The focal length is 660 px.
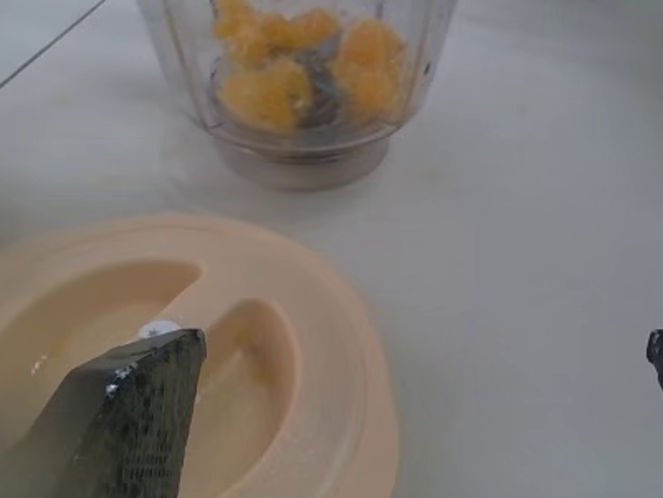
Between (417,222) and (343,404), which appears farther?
(417,222)

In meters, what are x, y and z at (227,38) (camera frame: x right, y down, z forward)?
(-0.032, -0.066, 0.210)

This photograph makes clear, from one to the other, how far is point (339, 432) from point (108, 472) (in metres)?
0.092

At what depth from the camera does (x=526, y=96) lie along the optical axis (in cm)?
30.3

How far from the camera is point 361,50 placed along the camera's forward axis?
21.8cm

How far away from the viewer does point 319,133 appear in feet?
0.760

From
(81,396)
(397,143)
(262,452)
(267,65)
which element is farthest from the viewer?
(397,143)

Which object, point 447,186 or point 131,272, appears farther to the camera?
point 447,186

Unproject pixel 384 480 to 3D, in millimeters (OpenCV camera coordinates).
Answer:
(12, 53, 146)

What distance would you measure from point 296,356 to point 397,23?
0.383ft

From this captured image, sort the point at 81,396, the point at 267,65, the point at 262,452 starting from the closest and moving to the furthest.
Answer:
the point at 81,396, the point at 262,452, the point at 267,65

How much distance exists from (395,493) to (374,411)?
0.025 m

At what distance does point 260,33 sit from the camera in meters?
0.210

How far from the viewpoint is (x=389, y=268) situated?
0.224 m

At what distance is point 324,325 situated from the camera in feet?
0.575

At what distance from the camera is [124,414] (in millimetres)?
71

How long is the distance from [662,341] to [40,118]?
266 millimetres

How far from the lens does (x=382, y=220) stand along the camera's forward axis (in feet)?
0.795

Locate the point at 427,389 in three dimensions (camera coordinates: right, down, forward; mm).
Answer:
(28, 41, 187)

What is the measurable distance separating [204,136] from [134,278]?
0.105 metres

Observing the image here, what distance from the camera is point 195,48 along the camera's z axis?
212mm

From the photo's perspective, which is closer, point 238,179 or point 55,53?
point 238,179

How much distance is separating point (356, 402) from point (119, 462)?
0.096 metres
